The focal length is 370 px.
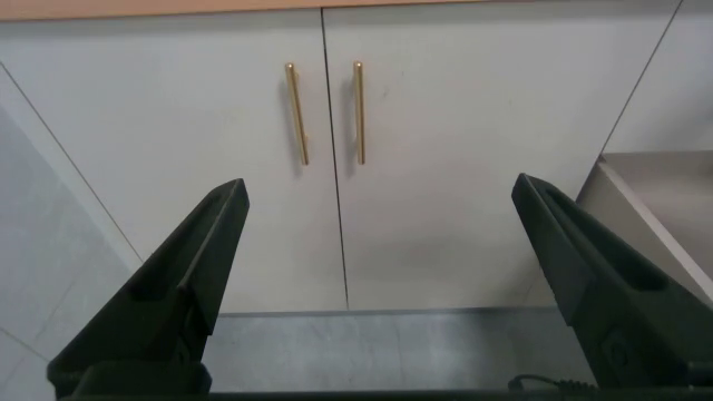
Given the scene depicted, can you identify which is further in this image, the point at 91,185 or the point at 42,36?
the point at 91,185

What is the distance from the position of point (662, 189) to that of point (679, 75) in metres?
0.206

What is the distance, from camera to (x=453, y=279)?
697 millimetres

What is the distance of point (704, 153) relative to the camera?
50.6 centimetres

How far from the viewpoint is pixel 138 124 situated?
47.5cm

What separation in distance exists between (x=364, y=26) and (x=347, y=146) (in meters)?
0.154

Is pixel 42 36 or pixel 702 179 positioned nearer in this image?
pixel 42 36

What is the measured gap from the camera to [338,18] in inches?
14.57

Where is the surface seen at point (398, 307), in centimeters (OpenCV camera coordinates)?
(9.8, 22.8, 79.5)

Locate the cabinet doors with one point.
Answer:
[334,167]

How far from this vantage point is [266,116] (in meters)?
0.467

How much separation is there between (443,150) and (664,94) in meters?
0.275

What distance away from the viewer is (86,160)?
51.8cm

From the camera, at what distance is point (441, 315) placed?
853mm

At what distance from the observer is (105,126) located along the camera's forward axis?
0.477m

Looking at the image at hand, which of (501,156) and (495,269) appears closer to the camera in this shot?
(501,156)

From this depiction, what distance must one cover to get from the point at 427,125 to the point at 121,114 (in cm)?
39.1

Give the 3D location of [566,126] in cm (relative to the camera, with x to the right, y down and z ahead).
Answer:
(27.7, -10.1, 46.8)
